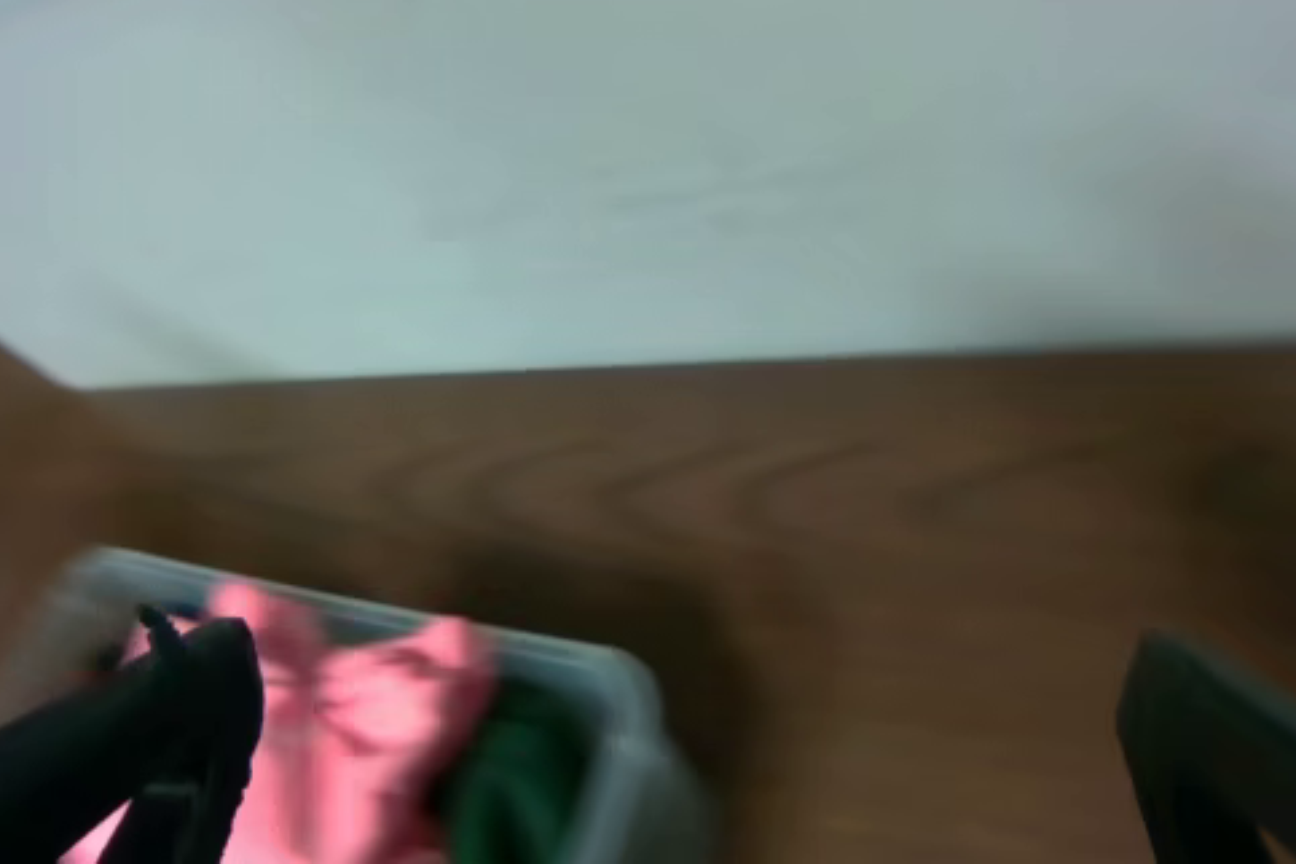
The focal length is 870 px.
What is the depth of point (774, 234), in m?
0.505
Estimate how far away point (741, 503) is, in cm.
52.8
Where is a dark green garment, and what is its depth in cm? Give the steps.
Position in the image: (511, 787)
Edges: (458, 762), (578, 802)
Apparent span = √((578 − 458)² + (802 − 762)²) = 126 px
Actual span ≈ 4.9 cm
Depth = focal length × actual span / apparent span = 870 × 4.9 / 126 = 33.8 cm
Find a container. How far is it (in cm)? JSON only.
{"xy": [639, 822], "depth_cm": 36.1}
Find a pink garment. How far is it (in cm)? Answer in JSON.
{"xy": [371, 712], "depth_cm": 32.2}
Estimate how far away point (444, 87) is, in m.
0.476
